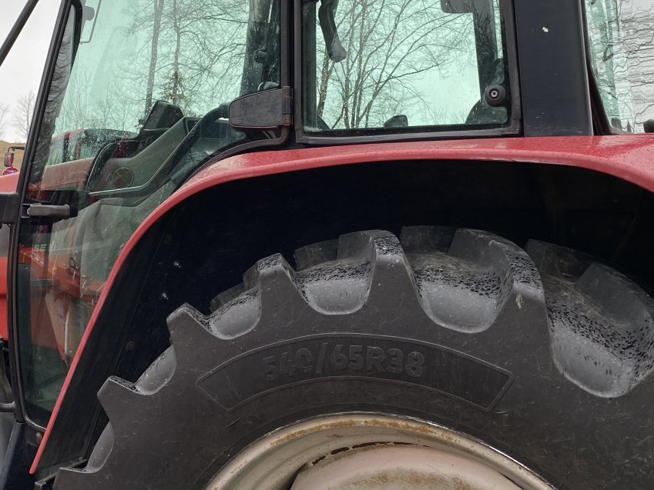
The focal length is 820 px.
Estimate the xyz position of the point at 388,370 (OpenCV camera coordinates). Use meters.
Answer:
(0.09, 0.19, 1.30)

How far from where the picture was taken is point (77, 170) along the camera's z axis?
199 cm

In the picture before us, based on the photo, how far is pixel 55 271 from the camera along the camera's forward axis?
2050 mm

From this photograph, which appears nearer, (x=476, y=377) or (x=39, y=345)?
(x=476, y=377)

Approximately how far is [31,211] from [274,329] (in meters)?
0.97

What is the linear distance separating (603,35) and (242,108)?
88 centimetres

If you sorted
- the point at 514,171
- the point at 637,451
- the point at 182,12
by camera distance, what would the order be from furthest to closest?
the point at 182,12 → the point at 514,171 → the point at 637,451

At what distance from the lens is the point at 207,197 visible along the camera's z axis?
1.63 meters

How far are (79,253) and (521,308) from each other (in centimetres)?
119

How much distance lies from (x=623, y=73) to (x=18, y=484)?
1840mm

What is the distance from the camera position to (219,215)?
1.68 metres

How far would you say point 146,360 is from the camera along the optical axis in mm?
1796

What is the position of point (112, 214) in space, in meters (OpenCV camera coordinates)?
(-0.52, -0.07, 1.94)

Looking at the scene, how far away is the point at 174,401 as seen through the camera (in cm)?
142

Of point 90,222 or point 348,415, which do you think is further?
point 90,222

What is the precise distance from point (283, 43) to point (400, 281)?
634 mm

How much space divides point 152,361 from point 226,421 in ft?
1.28

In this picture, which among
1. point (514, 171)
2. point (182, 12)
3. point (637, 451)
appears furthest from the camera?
point (182, 12)

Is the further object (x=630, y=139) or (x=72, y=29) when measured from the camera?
(x=72, y=29)

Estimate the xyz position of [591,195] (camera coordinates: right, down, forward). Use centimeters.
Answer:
(47, -9, 147)

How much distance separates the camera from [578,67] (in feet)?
4.71

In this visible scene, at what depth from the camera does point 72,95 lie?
1.98m

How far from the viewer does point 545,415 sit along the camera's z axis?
1.22 m
